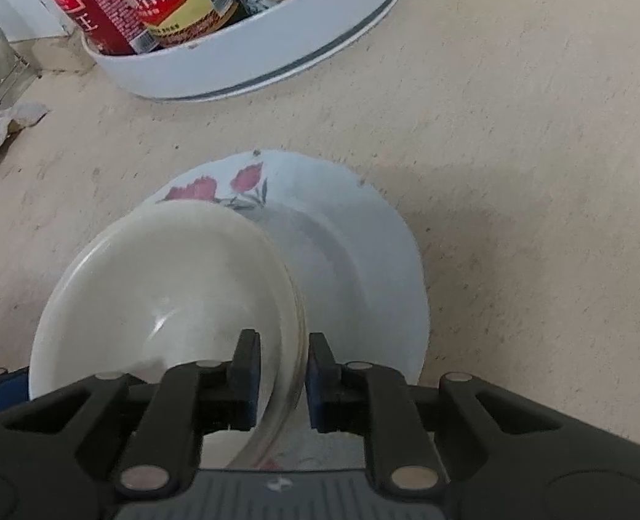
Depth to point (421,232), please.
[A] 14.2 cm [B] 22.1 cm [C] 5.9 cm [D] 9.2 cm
B
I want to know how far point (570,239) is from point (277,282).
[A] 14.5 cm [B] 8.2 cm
A
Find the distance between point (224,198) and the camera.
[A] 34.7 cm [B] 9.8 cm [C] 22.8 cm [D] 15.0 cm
C
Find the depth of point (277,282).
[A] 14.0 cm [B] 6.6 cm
A
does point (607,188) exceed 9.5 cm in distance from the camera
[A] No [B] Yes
B
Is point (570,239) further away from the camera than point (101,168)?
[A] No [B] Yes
A
